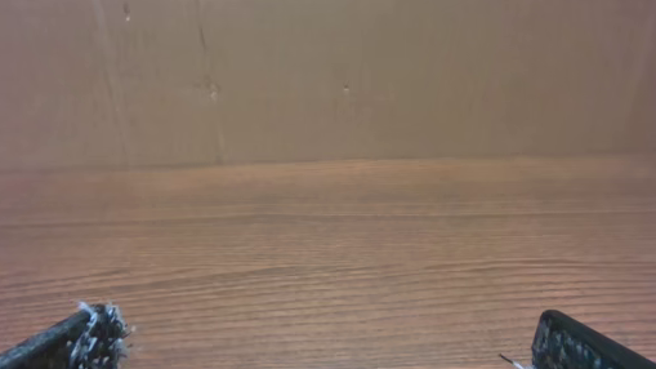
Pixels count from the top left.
Prompt: distance the surface at (331, 363) and the brown cardboard wall located at (337, 49)
Answer in a sentence.
Response: Measured point to point, the surface at (331, 363) and the brown cardboard wall located at (337, 49) are 0.407 meters apart.

Prompt: distance the surface at (459, 299) and the surface at (83, 213)
Answer in a sentence.
Response: Measured point to point, the surface at (459, 299) and the surface at (83, 213) are 0.457 meters apart.

Prompt: distance the surface at (270, 35) and the surface at (126, 19)
Answer in a sentence.
Response: Measured point to point, the surface at (270, 35) and the surface at (126, 19) are 0.194 meters apart.

Prompt: distance the surface at (244, 267) and the surface at (535, 274)
Answer in a sentence.
Response: Measured point to point, the surface at (244, 267) and the surface at (535, 274) are 0.274 meters apart.

Prompt: Give the depth of the brown cardboard wall located at (337, 49) relative to the camera. Answer in a sentence.
Response: The brown cardboard wall located at (337, 49) appears at a camera distance of 0.567 meters.

Prompt: Who is nearer to the camera, the surface at (535, 274) or the surface at (331, 363)? Answer in a sentence.
Response: For the surface at (535, 274) versus the surface at (331, 363), closer to the camera is the surface at (331, 363).

